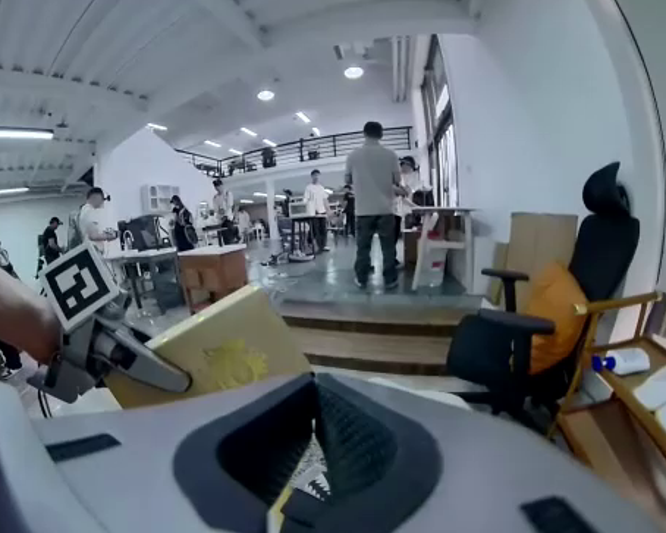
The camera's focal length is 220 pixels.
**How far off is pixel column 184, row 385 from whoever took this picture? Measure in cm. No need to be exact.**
19 centimeters.

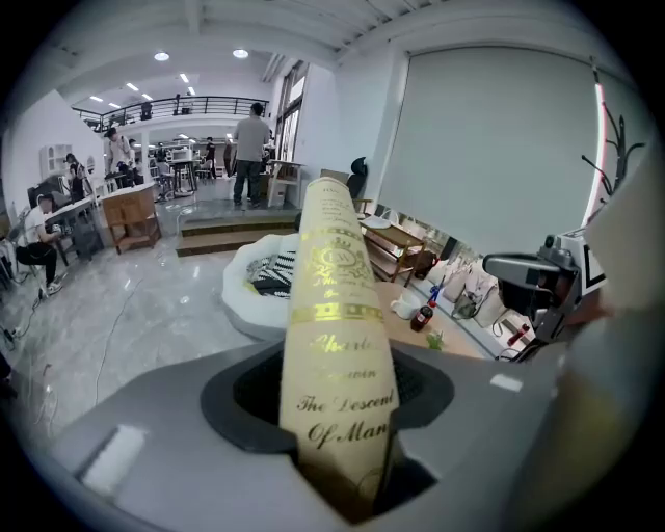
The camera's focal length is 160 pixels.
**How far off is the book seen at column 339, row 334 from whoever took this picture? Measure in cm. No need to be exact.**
6 centimeters.

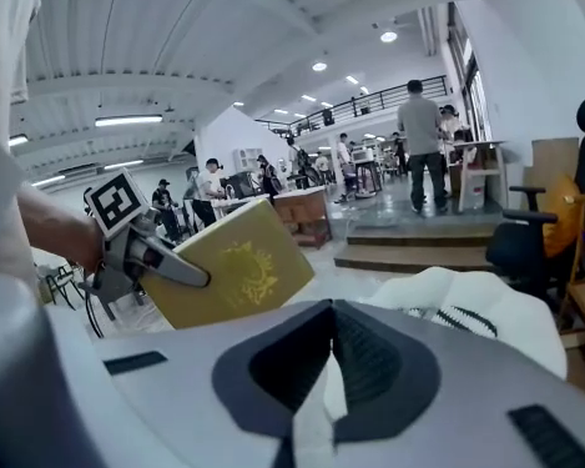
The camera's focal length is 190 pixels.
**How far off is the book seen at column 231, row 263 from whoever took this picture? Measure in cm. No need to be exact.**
28 centimeters.

